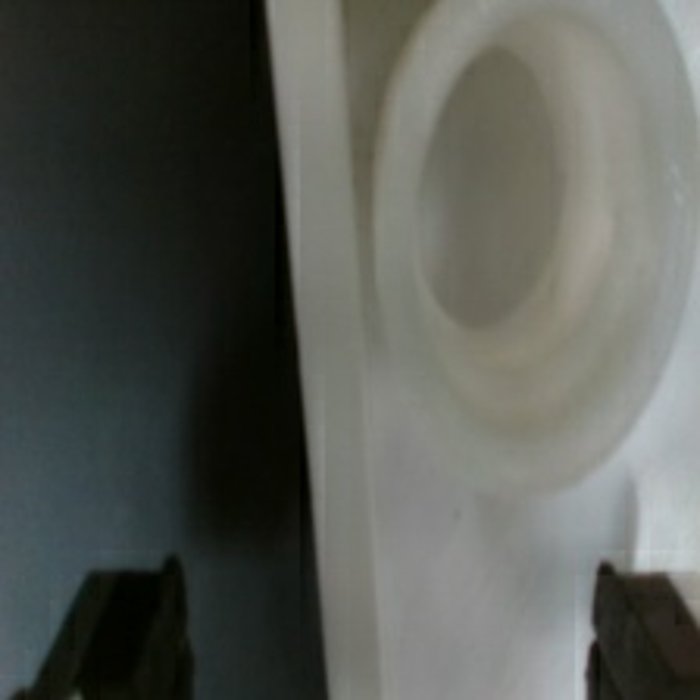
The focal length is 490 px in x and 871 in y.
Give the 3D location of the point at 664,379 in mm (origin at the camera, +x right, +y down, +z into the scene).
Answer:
(53, 3, 85)

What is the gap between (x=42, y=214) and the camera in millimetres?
83

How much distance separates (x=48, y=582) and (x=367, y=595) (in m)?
0.068

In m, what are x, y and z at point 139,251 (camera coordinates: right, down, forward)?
(-0.036, -0.009, 0.084)

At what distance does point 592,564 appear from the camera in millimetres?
92

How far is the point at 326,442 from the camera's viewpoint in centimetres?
6.1

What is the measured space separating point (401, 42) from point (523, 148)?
2.2 cm

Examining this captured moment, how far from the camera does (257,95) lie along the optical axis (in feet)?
0.259

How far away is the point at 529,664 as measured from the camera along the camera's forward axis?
95mm

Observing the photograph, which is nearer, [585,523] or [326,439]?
[326,439]

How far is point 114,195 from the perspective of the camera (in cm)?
8.2

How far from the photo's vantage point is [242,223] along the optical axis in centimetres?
8.2

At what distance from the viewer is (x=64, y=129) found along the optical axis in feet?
0.264

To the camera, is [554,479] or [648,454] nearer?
[554,479]

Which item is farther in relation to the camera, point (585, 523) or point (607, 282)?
point (585, 523)

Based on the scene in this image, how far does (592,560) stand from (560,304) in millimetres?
32

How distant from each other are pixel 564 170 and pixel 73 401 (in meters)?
0.087

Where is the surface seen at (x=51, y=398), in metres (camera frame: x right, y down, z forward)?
(-0.054, 0.005, 0.089)

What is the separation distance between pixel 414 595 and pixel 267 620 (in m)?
0.028

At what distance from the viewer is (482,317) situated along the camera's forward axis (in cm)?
8.4

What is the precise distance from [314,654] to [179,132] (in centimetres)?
6.0
